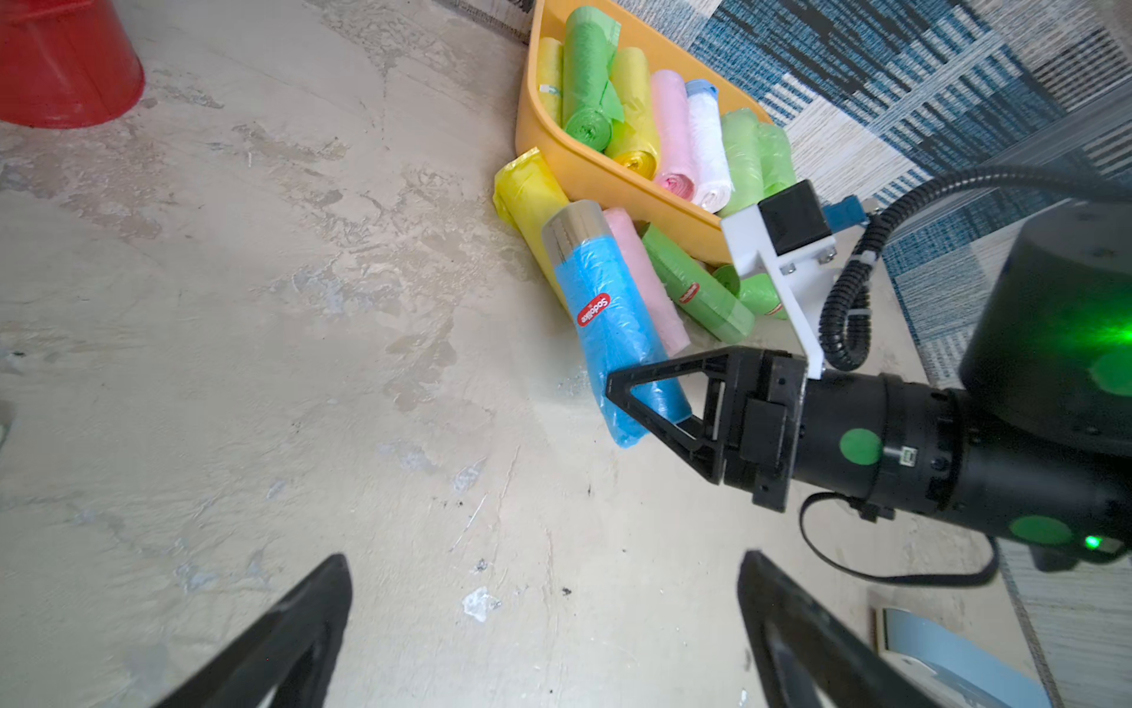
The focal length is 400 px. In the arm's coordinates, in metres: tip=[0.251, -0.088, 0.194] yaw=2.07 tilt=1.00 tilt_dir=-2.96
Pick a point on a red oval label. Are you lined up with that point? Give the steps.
Red oval label: at (595, 309)
Going straight down, the gripper lands at: (415, 558)
Offset right in the image ≈ 0.077 m
Offset up in the image ≈ 0.136 m
Image right, in the arm's axes = (cos(yaw), sin(yaw)) = (cos(2.07), sin(2.07)) = (-0.479, 0.878)
Image up, in the arm's axes = (-sin(yaw), cos(yaw)) = (-0.878, -0.479)
Move = offset right × image right + offset up × image up = 0.077 × (-0.479, 0.878) + 0.136 × (-0.878, -0.479) = (-0.156, 0.002) m
New position = tip + move = (0.251, -0.088) + (-0.156, 0.002) = (0.095, -0.086) m
Distance to move = √((-0.156)² + 0.002²) = 0.156 m
Lined up (within 0.02 m)? 0.156 ≥ 0.02, so no
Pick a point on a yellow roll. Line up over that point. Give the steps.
Yellow roll: at (530, 195)
Going straight down, the gripper lands at: (415, 558)
Offset right in the image ≈ 0.047 m
Offset up in the image ≈ 0.249 m
Image right, in the arm's axes = (cos(yaw), sin(yaw)) = (cos(2.07), sin(2.07)) = (-0.479, 0.878)
Image up, in the arm's axes = (-sin(yaw), cos(yaw)) = (-0.878, -0.479)
Move = offset right × image right + offset up × image up = 0.047 × (-0.479, 0.878) + 0.249 × (-0.878, -0.479) = (-0.241, -0.078) m
New position = tip + move = (0.251, -0.088) + (-0.241, -0.078) = (0.010, -0.166) m
Distance to move = √((-0.241)² + (-0.078)²) = 0.253 m
Lined up already (within 0.02 m)? 0.253 ≥ 0.02, so no
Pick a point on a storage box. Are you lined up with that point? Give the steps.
Storage box: at (589, 161)
Going straight down, the gripper lands at: (415, 558)
Offset right in the image ≈ 0.087 m
Offset up in the image ≈ 0.277 m
Image right, in the arm's axes = (cos(yaw), sin(yaw)) = (cos(2.07), sin(2.07)) = (-0.479, 0.878)
Image up, in the arm's axes = (-sin(yaw), cos(yaw)) = (-0.878, -0.479)
Move = offset right × image right + offset up × image up = 0.087 × (-0.479, 0.878) + 0.277 × (-0.878, -0.479) = (-0.285, -0.056) m
New position = tip + move = (0.251, -0.088) + (-0.285, -0.056) = (-0.034, -0.144) m
Distance to move = √((-0.285)² + (-0.056)²) = 0.290 m
Lined up (within 0.02 m)? 0.290 ≥ 0.02, so no
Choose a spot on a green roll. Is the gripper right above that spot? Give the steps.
Green roll: at (718, 306)
Going straight down, the gripper lands at: (415, 558)
Offset right in the image ≈ 0.250 m
Offset up in the image ≈ 0.205 m
Image right, in the arm's axes = (cos(yaw), sin(yaw)) = (cos(2.07), sin(2.07)) = (-0.479, 0.878)
Image up, in the arm's axes = (-sin(yaw), cos(yaw)) = (-0.878, -0.479)
Move = offset right × image right + offset up × image up = 0.250 × (-0.479, 0.878) + 0.205 × (-0.878, -0.479) = (-0.300, 0.121) m
New position = tip + move = (0.251, -0.088) + (-0.300, 0.121) = (-0.049, 0.033) m
Distance to move = √((-0.300)² + 0.121²) = 0.323 m
Lined up (within 0.02 m)? 0.323 ≥ 0.02, so no
